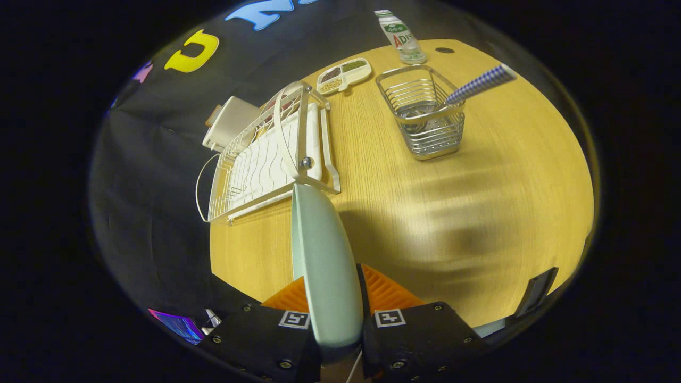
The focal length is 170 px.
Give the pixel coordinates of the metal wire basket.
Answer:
(428, 114)

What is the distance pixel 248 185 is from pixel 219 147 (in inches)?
7.82

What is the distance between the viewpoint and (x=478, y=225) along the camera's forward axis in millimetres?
153

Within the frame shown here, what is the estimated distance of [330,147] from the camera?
30.7 cm

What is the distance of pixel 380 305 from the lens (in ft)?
0.26

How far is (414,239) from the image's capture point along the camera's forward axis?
0.19 m

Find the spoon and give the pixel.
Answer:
[479, 84]

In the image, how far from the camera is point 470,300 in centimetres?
12.6

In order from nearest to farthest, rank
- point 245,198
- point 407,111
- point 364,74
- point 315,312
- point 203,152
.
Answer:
point 315,312 → point 407,111 → point 364,74 → point 245,198 → point 203,152

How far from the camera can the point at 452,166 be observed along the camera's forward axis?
0.622 feet

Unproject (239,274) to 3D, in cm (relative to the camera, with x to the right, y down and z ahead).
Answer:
(-29.4, 24.1, 37.5)

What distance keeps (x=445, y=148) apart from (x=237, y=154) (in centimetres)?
57.5

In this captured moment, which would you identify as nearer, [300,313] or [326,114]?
[300,313]

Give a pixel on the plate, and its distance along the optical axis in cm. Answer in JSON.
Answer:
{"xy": [324, 260], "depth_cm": 8.5}

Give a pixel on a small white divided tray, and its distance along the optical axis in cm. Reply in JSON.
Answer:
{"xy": [345, 75], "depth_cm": 34.0}

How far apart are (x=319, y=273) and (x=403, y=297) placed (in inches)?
2.10

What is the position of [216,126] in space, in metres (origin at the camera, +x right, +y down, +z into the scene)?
(-0.379, -0.242, 0.365)

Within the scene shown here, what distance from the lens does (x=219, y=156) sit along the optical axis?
442mm

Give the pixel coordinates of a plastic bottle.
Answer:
(400, 36)

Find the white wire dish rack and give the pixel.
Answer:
(266, 157)

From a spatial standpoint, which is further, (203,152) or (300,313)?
(203,152)

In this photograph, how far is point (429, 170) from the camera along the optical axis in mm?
208

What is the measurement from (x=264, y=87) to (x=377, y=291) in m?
0.87
